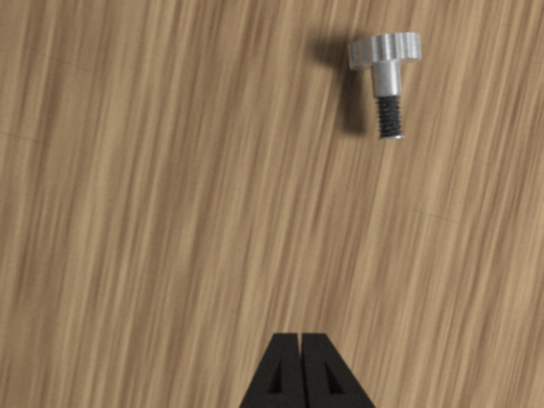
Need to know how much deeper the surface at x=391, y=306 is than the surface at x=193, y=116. ~1.3 inches
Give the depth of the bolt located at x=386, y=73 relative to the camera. ~7.9 inches
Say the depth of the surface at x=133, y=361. ~8.0 inches
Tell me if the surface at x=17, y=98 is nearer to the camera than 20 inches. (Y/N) Y
